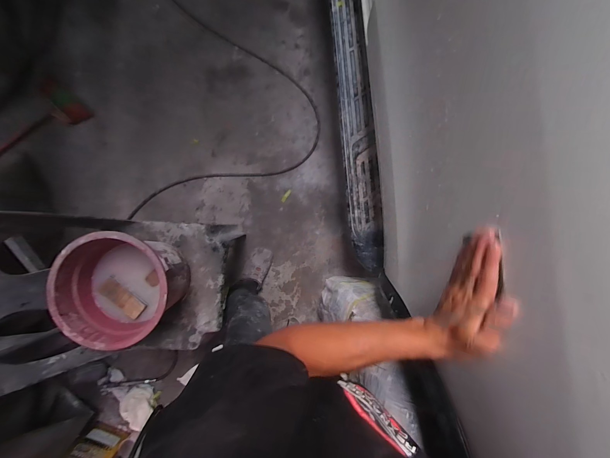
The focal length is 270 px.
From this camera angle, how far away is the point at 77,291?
70.1 centimetres

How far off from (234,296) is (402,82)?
82.9 centimetres

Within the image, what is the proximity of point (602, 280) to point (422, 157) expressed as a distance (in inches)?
13.42

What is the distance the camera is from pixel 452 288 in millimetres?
361

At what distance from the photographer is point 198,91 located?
1342 mm

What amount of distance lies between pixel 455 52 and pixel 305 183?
101.5cm

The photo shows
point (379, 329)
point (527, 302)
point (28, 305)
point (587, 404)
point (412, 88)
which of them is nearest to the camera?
point (587, 404)

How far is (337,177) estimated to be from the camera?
1401 millimetres

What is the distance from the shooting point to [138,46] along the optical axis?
132.7cm

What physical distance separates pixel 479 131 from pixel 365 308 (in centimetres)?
56.0

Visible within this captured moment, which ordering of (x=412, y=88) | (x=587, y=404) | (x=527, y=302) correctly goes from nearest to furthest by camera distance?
(x=587, y=404), (x=527, y=302), (x=412, y=88)

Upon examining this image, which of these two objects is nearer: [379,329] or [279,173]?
[379,329]

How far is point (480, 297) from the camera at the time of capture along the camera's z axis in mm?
316

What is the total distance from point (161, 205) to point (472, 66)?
1.325m

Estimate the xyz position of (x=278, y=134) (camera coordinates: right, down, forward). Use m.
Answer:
(-0.140, -0.493, 1.377)

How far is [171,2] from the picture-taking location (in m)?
1.336

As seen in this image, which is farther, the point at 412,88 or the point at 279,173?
the point at 279,173

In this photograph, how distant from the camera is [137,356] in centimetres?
133.9

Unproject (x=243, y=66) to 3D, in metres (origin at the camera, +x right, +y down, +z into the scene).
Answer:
(-0.316, -0.833, 1.359)

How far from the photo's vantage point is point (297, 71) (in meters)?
1.393

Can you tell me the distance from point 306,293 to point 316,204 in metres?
0.461

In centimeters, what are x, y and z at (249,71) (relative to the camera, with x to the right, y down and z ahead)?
(-28.6, -80.8, 135.9)

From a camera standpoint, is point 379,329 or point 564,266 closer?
point 564,266
